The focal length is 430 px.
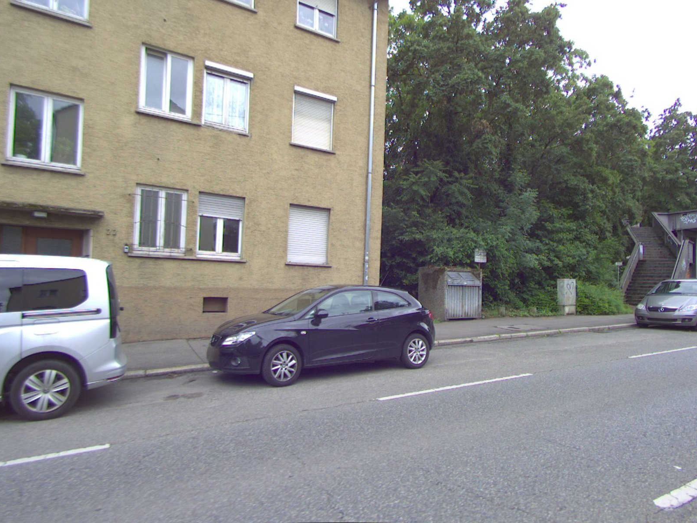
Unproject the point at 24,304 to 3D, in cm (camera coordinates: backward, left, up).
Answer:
(-467, 357, -46)

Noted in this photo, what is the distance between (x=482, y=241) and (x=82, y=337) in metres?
13.3

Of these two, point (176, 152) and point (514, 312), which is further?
point (514, 312)

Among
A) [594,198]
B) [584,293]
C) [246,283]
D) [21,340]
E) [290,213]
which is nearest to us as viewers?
[21,340]

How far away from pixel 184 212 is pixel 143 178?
105 centimetres

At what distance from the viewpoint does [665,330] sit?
1208 centimetres

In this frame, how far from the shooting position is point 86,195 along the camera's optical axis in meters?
8.36

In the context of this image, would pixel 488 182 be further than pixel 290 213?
Yes

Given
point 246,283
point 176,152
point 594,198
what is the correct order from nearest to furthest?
point 176,152 → point 246,283 → point 594,198

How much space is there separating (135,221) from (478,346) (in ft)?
25.2

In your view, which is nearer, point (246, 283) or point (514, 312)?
point (246, 283)

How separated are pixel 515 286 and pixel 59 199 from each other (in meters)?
15.6

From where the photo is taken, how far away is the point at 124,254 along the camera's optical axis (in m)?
8.73

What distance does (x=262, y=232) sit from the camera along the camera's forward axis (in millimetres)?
10237

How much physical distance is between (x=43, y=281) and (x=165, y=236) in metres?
4.78

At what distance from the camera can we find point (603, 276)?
75.1 ft

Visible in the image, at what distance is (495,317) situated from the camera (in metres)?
13.9

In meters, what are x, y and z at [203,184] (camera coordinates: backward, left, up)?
(-9.55, 3.23, 1.65)

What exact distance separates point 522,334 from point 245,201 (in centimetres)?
780

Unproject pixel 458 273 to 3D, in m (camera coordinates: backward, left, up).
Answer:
(-14.41, -3.66, -0.38)

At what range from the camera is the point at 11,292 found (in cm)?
457

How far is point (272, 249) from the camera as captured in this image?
10399 millimetres

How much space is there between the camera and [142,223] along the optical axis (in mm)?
9008
